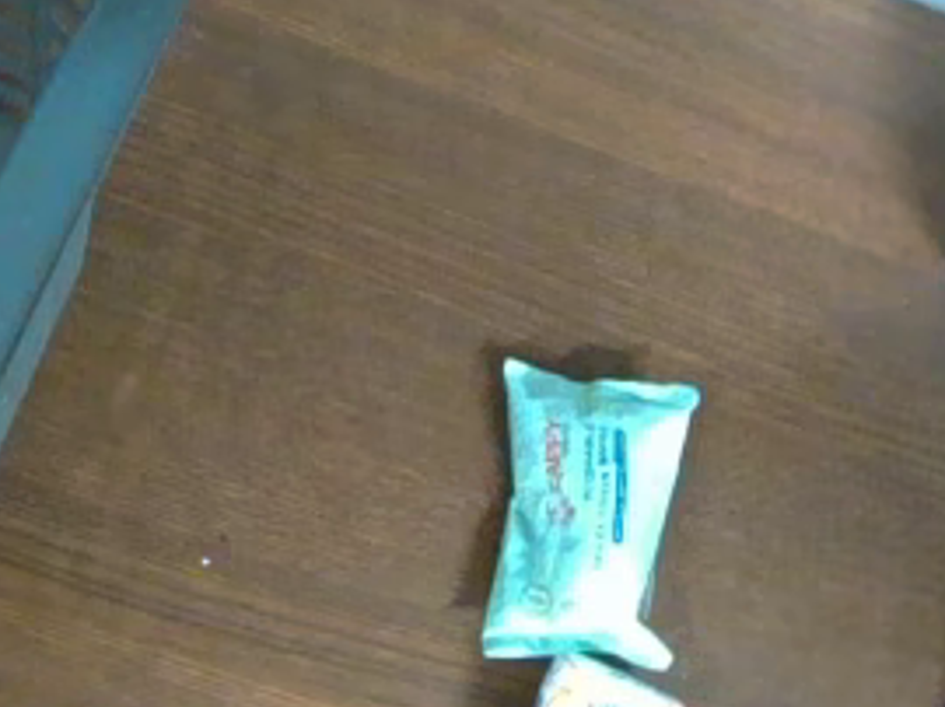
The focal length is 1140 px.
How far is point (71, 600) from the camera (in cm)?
46.2
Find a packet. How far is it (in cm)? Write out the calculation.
Location: (600, 432)
Edge pixels: (578, 653), (601, 384)
Apparent size = sqrt((601 - 578)^2 + (653 - 384)^2) = 270 px
Real size ≈ 11.6 cm
Depth = focal length * real size / apparent size = 1140 * 11.6 / 270 = 49.0 cm
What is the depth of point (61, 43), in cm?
40.5
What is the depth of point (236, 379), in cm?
49.4
